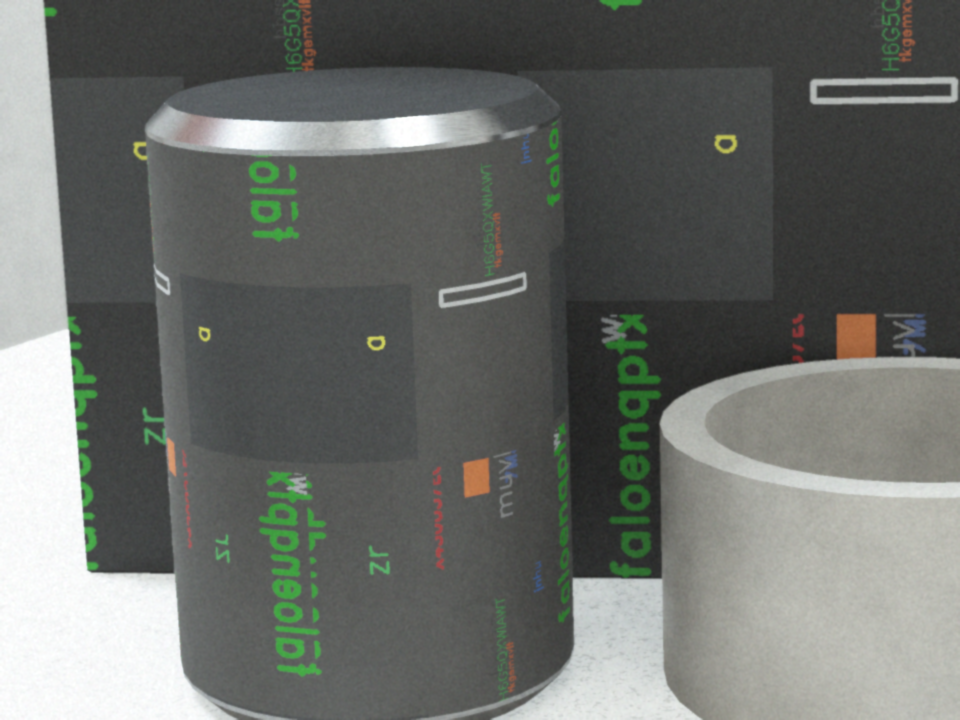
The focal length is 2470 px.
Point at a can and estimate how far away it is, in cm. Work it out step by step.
Location: (365, 391)
Endpoints: (163, 400), (567, 390)
Size in pixels = √((567 - 163)² + (400 - 390)²) = 404 px
Physical size ≈ 7.2 cm
Distance = focal length · physical size / size in pixels = 2470 · 7.2 / 404 = 44.0 cm
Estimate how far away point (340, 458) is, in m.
0.419
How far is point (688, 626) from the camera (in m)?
0.441
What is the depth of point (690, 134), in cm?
48.8
